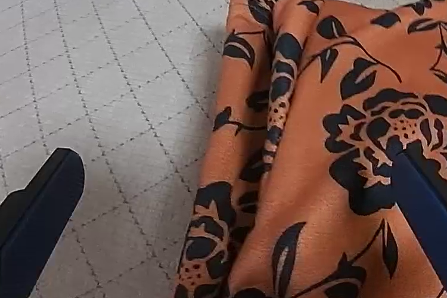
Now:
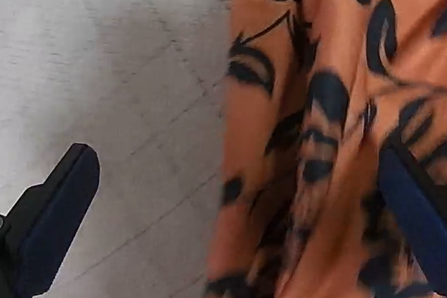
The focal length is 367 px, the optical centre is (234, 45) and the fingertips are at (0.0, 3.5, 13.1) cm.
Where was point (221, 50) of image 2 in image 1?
[211, 74]
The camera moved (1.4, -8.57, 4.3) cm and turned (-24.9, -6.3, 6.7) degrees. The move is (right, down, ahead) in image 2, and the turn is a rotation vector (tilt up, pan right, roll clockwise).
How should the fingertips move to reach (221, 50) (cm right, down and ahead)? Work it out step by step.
In image 1: (211, 74)
Lens distortion: small
With the camera's turn undone = (211, 74) rotated by (24.9, 6.3, -6.7) degrees = (246, -91)
Disparity in y = -91 − 50 = -141 px
Pixels from centre = -91 − 45 = -136 px
Depth = (focal length × move down − pixels from centre × move ahead) / disparity = (367 × (-8.57) − (-136) × 4.3) / (-141) = (-3145.19 − (-584.8)) / (-141) = -2560.39 / (-141) = 18.2 cm
Right of the camera = (x − centre x) × depth / focal length = (221 − 234) × 18.2 / 367 = -0.6 cm
Down from the camera = (y − centre y) × depth / focal length = (50 − 45) × 18.2 / 367 = 0.2 cm
Offset = (right, down, depth) − fingertips = (-0.6, 0.2, 18.2) − (0.0, 3.5, 13.1) = (-0.6, -3.3, 5.1) cm
Between the fingers? no
